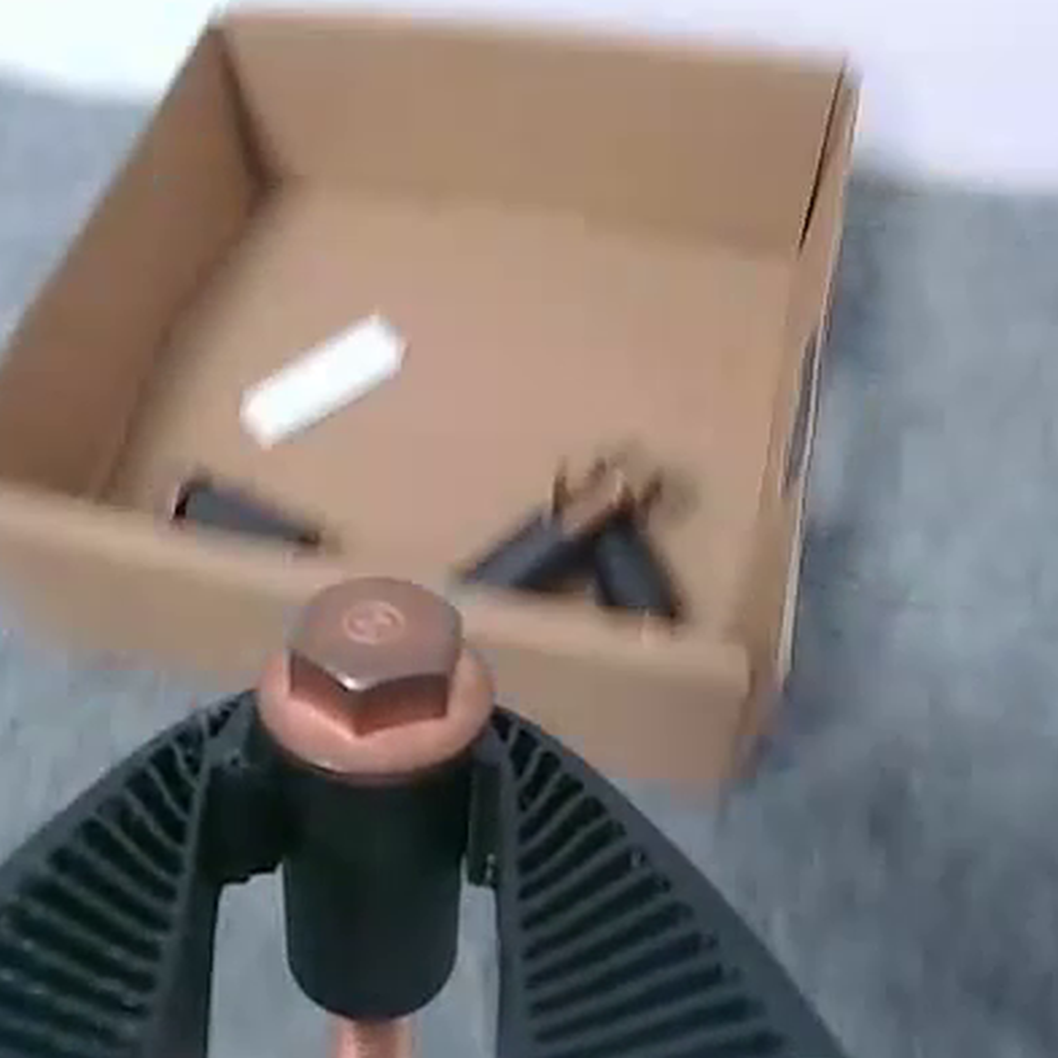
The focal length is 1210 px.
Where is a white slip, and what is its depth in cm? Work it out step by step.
Location: (324, 375)
Edge pixels: (240, 429), (400, 334)
Span in pixels = sqrt((400 - 240)^2 + (429 - 334)^2) = 186 px
Physical span: about 5.8 cm
Depth = focal length * physical span / span in pixels = 1210 * 5.8 / 186 = 37.7 cm
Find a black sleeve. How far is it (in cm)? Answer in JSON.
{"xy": [367, 913], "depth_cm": 12.2}
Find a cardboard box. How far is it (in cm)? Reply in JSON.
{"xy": [90, 561], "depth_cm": 27.6}
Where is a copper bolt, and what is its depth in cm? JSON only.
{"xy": [372, 674], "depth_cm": 11.1}
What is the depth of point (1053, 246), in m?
0.388
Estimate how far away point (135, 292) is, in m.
0.350
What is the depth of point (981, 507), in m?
0.334
